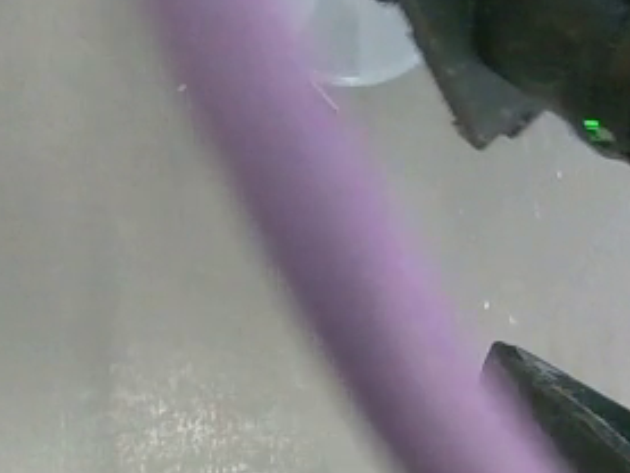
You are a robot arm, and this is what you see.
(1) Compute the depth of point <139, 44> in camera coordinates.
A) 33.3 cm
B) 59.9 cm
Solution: A
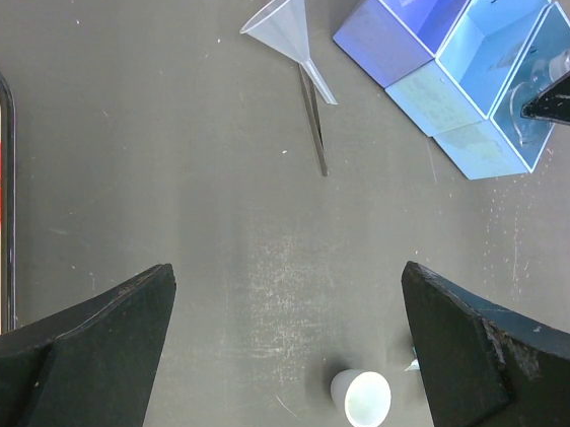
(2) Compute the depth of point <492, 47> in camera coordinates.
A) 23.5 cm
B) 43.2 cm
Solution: B
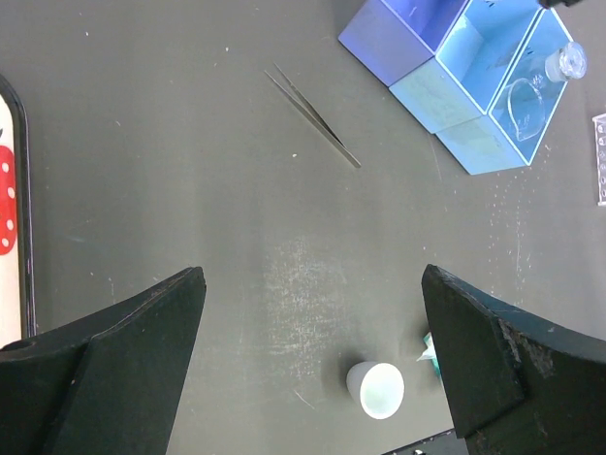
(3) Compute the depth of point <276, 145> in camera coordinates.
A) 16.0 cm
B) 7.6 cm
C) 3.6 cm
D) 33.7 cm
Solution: D
